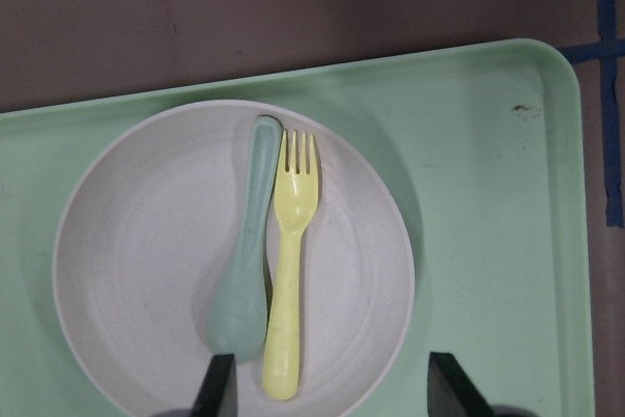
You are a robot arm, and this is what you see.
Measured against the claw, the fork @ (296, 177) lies left.
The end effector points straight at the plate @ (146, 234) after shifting 9.9 centimetres to the left and 2.8 centimetres up.
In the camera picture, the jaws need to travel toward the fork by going up.
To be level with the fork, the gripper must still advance 11.3 centimetres.
